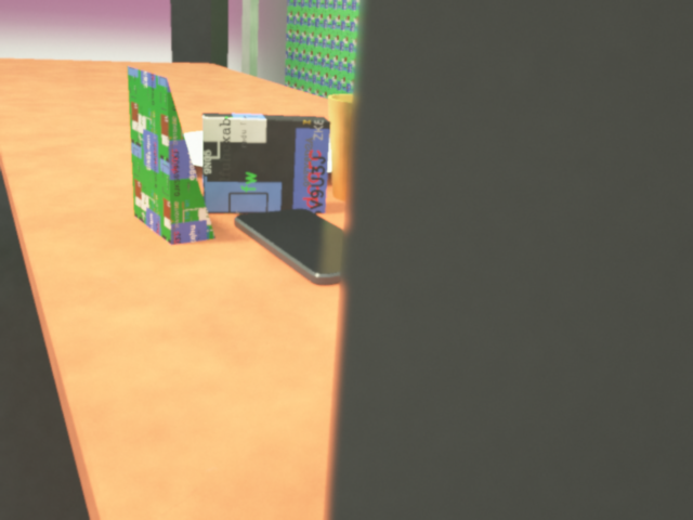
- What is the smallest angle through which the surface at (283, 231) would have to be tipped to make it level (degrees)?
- 0 deg
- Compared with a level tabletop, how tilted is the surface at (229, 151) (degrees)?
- 90 deg
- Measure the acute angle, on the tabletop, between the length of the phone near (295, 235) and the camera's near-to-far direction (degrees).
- 33 deg
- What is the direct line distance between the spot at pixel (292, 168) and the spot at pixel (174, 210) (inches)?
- 5.0 inches
